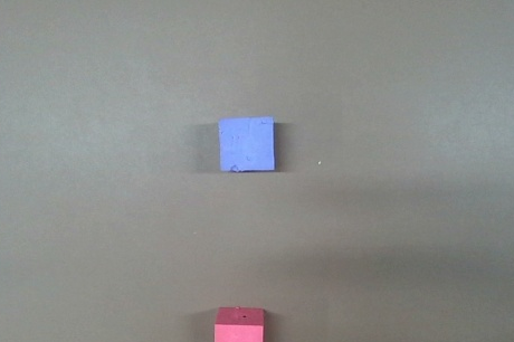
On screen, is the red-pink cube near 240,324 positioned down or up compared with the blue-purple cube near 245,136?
Down.
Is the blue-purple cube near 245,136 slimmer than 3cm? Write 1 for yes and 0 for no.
0
